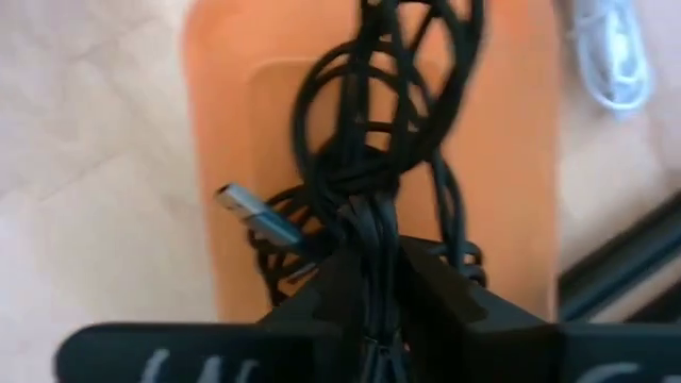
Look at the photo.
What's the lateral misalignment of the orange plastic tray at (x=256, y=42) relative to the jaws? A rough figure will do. Left by 2 in.
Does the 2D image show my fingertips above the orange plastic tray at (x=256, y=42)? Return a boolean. False.
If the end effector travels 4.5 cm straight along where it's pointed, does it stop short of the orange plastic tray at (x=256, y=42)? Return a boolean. True
